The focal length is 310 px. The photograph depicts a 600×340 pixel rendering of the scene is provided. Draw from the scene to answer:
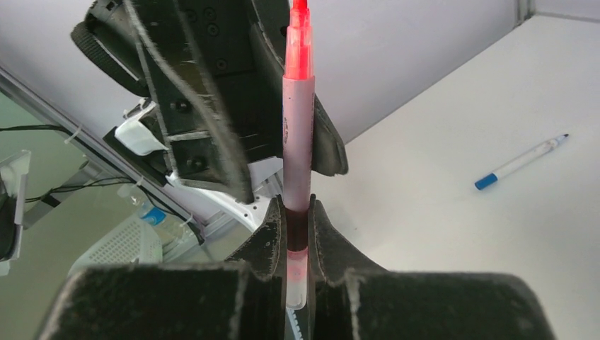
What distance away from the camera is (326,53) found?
0.697 meters

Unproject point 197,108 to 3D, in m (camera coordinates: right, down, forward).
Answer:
(-0.039, -0.023, 0.114)

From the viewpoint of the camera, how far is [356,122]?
0.821 m

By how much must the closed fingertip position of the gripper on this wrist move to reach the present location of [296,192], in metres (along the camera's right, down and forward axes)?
(-0.001, -0.008, -0.030)

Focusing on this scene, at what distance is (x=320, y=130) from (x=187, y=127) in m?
0.073

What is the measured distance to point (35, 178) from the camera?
615 mm

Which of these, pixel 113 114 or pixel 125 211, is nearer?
pixel 113 114

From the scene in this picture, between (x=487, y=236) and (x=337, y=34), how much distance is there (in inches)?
19.87

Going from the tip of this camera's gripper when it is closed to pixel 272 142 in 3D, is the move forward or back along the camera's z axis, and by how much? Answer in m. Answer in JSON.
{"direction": "forward", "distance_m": 0.026}

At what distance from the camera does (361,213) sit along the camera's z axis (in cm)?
60.5

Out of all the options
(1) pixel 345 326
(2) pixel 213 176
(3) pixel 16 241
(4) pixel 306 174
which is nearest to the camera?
(1) pixel 345 326

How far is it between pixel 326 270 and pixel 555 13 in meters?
0.961

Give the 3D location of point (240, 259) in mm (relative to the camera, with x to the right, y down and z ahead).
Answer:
(-15, 22, 75)

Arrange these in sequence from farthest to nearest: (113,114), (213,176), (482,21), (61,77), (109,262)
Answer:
(109,262) → (482,21) → (113,114) → (61,77) → (213,176)

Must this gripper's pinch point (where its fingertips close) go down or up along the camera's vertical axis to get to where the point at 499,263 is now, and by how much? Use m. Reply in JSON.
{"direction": "down", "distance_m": 0.116}

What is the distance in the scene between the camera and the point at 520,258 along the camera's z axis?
419 mm

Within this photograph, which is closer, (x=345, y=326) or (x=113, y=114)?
(x=345, y=326)

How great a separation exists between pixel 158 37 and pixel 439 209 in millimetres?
515

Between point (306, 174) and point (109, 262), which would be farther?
point (109, 262)

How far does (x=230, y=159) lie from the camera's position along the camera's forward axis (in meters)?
0.103

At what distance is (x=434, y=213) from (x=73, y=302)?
0.561 metres

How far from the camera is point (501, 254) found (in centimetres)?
43.4

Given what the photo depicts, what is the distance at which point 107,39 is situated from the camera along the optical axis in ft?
0.685

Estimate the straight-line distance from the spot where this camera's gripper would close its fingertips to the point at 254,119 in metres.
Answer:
0.055

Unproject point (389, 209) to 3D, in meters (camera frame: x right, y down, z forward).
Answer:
(0.165, 0.074, 0.581)

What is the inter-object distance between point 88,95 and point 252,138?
0.590 metres

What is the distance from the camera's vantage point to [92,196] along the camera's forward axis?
0.676 metres
